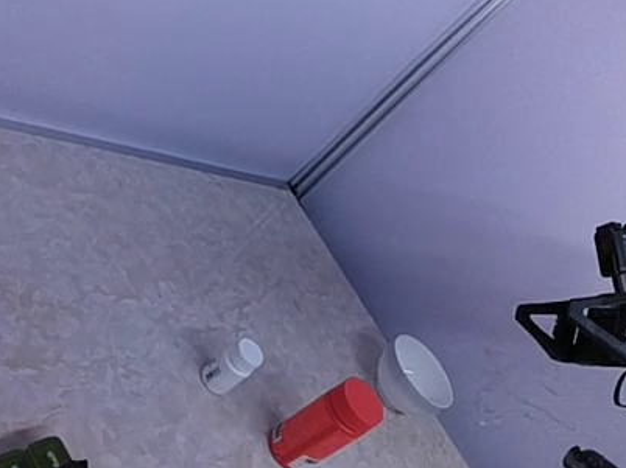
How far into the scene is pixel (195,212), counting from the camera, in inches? 27.4 in
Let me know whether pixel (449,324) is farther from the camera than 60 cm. yes
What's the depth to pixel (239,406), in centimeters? 51.9 cm
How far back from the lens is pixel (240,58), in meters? 0.689 m
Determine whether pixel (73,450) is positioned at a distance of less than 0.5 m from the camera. yes
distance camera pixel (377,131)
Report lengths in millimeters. 972 mm
